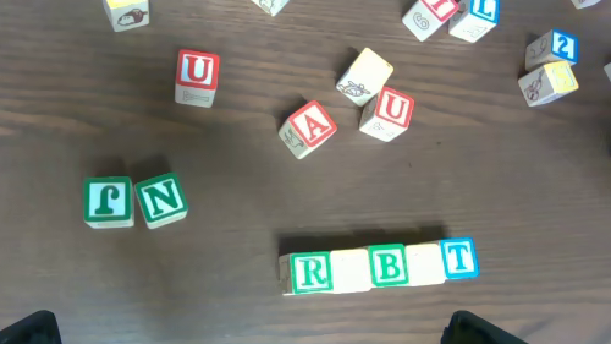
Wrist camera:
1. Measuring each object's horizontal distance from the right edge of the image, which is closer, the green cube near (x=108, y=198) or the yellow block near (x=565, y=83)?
the yellow block
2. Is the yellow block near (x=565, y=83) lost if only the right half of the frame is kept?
no
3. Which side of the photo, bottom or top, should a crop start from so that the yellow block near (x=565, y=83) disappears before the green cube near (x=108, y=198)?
top
